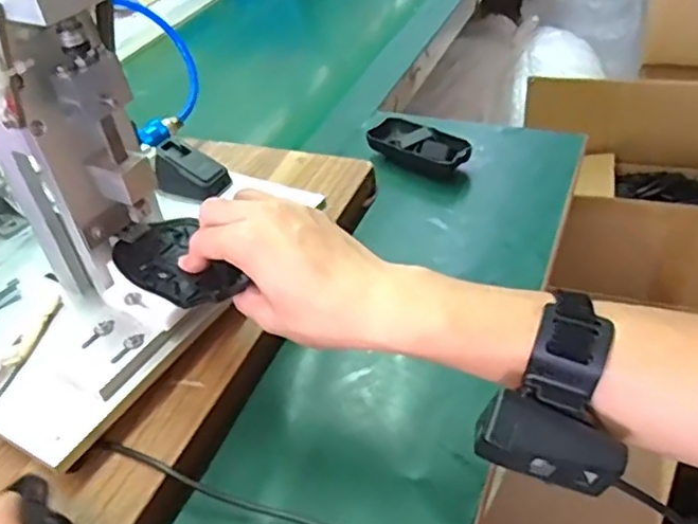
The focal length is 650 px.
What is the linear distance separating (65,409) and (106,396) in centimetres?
2.7

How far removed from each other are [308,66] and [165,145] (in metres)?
0.81

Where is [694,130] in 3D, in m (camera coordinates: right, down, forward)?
(0.637, -0.242, 1.216)

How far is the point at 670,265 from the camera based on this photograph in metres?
0.92

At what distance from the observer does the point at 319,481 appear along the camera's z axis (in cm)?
44.2

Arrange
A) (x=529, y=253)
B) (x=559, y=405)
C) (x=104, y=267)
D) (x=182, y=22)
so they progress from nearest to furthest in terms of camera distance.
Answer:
(x=559, y=405)
(x=104, y=267)
(x=529, y=253)
(x=182, y=22)

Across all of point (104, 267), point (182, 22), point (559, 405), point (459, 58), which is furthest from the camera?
point (459, 58)

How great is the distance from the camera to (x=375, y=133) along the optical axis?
70.5cm

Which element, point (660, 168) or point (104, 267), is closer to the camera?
point (104, 267)

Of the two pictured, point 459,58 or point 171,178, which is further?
point 459,58

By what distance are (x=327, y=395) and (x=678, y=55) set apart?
149.7 cm

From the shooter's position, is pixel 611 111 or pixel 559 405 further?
pixel 611 111

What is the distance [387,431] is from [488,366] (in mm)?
130

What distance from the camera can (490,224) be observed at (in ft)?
1.96

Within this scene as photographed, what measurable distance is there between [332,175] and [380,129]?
10.1 cm

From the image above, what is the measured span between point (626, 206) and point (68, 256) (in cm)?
72.2

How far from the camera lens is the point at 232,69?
1299 millimetres

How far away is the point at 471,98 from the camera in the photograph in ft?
4.55

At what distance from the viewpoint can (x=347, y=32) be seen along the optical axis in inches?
52.58

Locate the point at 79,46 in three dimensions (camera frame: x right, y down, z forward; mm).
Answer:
(-156, -125, 377)

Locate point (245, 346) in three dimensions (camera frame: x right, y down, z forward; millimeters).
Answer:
(-75, 61, 471)

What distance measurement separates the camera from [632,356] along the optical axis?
0.33 metres

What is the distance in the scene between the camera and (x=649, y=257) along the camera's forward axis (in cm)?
92.3
